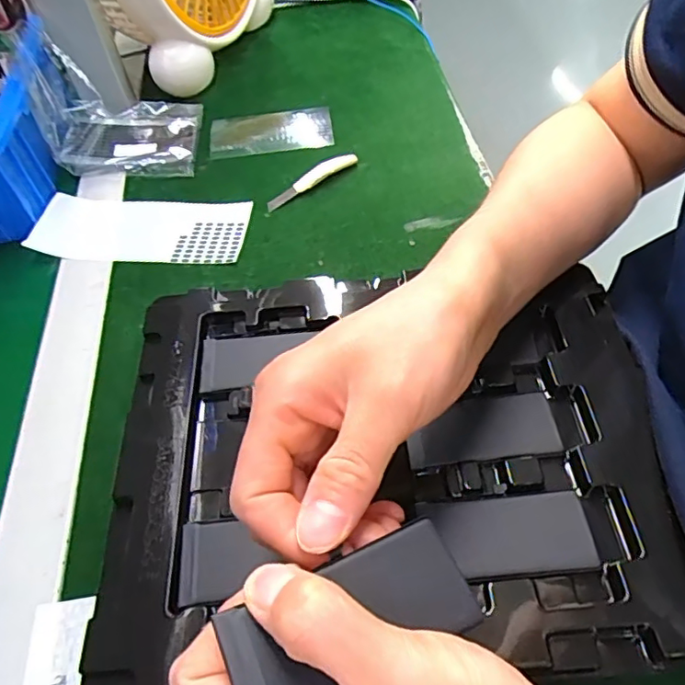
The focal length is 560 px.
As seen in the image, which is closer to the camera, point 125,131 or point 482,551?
point 482,551

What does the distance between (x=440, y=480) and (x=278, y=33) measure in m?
0.527

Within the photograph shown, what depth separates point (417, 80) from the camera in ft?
1.775

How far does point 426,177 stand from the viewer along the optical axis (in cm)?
45.4

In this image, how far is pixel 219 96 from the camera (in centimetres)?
54.0

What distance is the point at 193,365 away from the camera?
32.0cm

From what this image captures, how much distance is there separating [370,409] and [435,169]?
12.61 inches

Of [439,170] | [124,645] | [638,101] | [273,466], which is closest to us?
[273,466]

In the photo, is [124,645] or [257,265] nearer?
[124,645]

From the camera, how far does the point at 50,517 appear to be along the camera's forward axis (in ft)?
1.001

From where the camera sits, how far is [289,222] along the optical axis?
0.433m

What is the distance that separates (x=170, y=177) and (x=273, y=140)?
0.094 m

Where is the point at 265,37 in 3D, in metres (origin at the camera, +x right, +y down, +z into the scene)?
(-0.082, -0.326, 0.596)

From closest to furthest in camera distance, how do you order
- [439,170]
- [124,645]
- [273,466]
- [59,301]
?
1. [273,466]
2. [124,645]
3. [59,301]
4. [439,170]

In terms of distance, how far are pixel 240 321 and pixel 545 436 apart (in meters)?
0.185

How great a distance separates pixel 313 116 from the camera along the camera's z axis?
1.681ft

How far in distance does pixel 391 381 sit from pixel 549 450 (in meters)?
0.130

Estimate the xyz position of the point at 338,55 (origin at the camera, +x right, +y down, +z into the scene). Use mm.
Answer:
(-4, -297, 577)

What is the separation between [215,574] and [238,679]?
103mm

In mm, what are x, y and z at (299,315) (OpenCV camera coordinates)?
(-26, -16, 339)

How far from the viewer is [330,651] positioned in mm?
144

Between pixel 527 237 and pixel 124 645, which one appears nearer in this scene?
pixel 124 645

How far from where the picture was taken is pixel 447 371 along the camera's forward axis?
204mm
